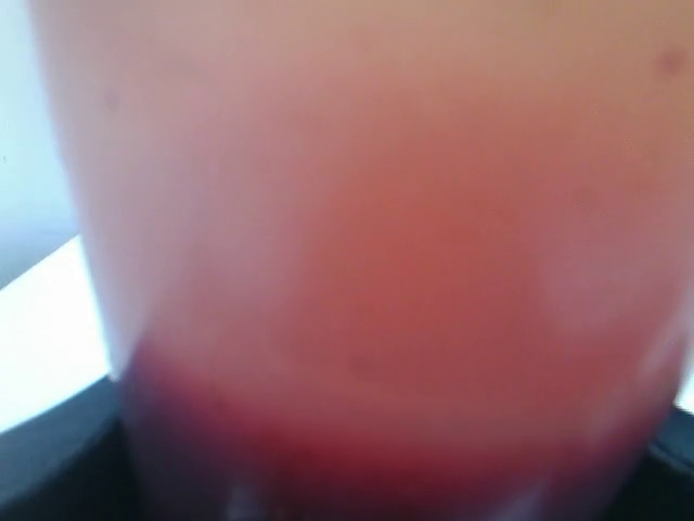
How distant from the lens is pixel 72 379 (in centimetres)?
29.4

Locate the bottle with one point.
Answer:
(369, 272)

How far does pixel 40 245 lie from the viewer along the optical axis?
373 mm

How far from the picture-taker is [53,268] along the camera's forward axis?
14.47 inches

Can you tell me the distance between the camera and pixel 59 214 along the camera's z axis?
0.38 metres

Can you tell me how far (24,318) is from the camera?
33.3cm

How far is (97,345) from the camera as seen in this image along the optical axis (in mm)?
312
